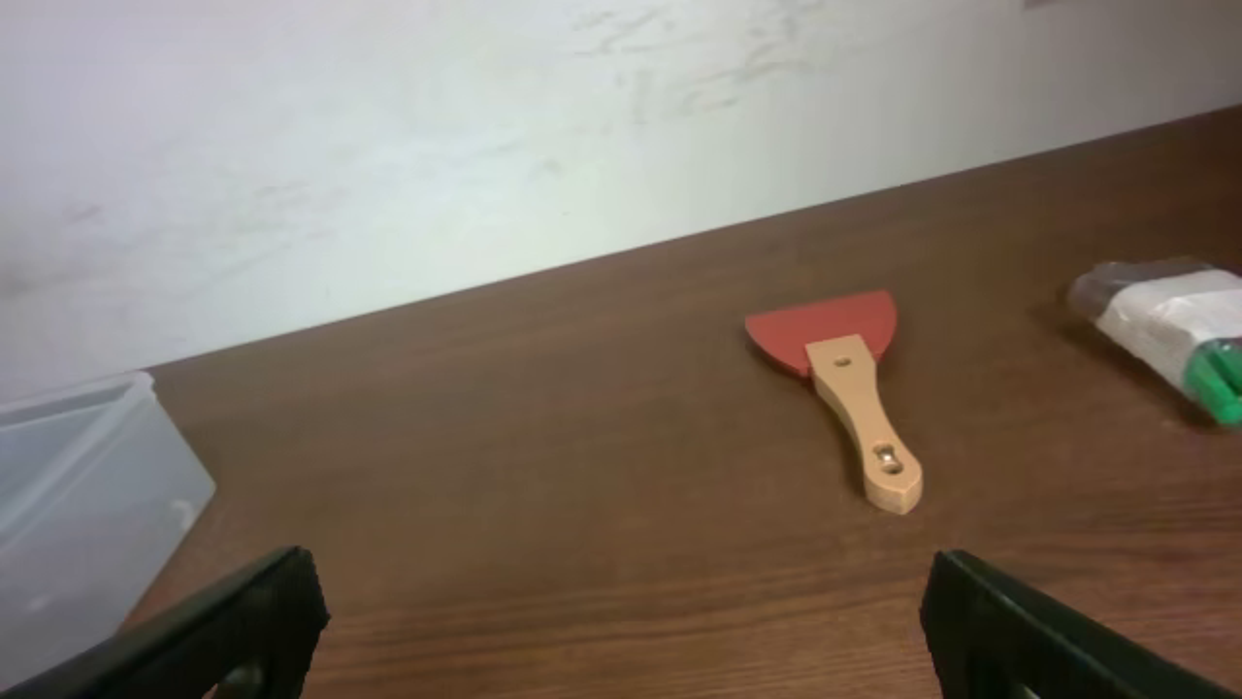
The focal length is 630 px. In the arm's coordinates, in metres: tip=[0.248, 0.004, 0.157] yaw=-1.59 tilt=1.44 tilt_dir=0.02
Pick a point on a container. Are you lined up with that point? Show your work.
Container: pixel (105, 482)
Where the gripper would land if lowered vertically: below the picture
Offset right in the picture ~ -0.334 m
Offset up in the picture ~ 0.201 m
Picture right, in the arm's axes = (cos(yaw), sin(yaw)) = (cos(-1.59), sin(-1.59)) = (-0.019, -1.000)
Picture up, in the arm's axes = (-sin(yaw), cos(yaw)) = (1.000, -0.019)
Move = offset right * picture right + offset up * picture up = -0.334 * (-0.019, -1.000) + 0.201 * (1.000, -0.019) = (0.207, 0.330) m
Goal = tip + move = (0.248, 0.004) + (0.207, 0.330) = (0.455, 0.334) m
Length of the move = sqrt(0.207**2 + 0.330**2) = 0.390 m
Lined up (within 0.02 m)? 0.390 >= 0.02, so no
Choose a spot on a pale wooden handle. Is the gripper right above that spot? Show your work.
Pale wooden handle: pixel (843, 366)
Where the gripper would land if lowered vertically: below the picture
Offset right in the picture ~ 0.096 m
Offset up in the picture ~ 0.245 m
Picture right, in the arm's axes = (cos(yaw), sin(yaw)) = (cos(-1.59), sin(-1.59)) = (-0.019, -1.000)
Picture up, in the arm's axes = (-sin(yaw), cos(yaw)) = (1.000, -0.019)
Move = offset right * picture right + offset up * picture up = 0.096 * (-0.019, -1.000) + 0.245 * (1.000, -0.019) = (0.243, -0.101) m
Goal = tip + move = (0.248, 0.004) + (0.243, -0.101) = (0.491, -0.097) m
Length of the move = sqrt(0.243**2 + (-0.101)**2) = 0.263 m
Lined up (within 0.02 m)? 0.263 >= 0.02, so no
